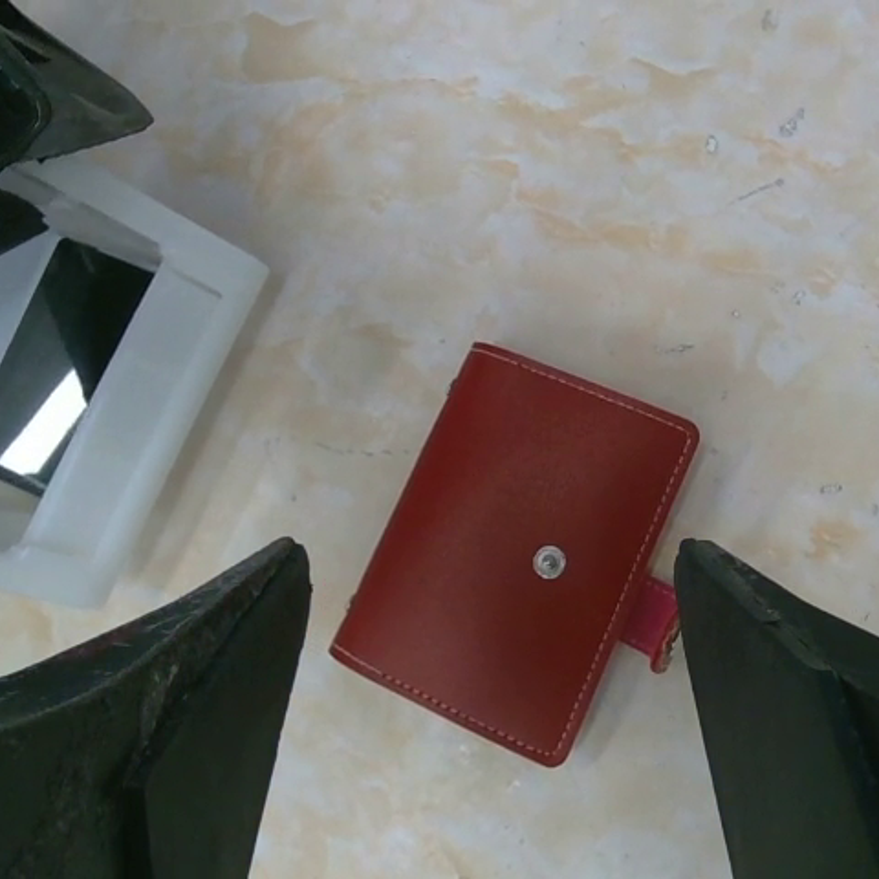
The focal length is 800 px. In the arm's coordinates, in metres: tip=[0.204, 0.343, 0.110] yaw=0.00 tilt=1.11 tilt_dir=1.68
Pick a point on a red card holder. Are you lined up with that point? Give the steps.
Red card holder: pixel (508, 586)
Spot straight below the gripper: (558, 580)
Gap right in the picture ~ -0.014 m
Gap up in the picture ~ -0.001 m
Picture right, in the arm's axes = (cos(yaw), sin(yaw)) = (cos(0.00), sin(0.00)) = (1.000, 0.000)
Picture up, in the arm's axes = (-sin(yaw), cos(yaw)) = (0.000, 1.000)
Move = gap right * picture right + gap up * picture up = -0.014 * (1.000, 0.000) + (-0.001) * (0.000, 1.000) = (-0.014, -0.001) m
Goal = tip + move = (0.204, 0.343) + (-0.014, -0.001) = (0.190, 0.342) m
Distance to move = sqrt((-0.014)**2 + (-0.001)**2) = 0.014 m
Lined up (within 0.02 m)? 0.014 < 0.02, so yes
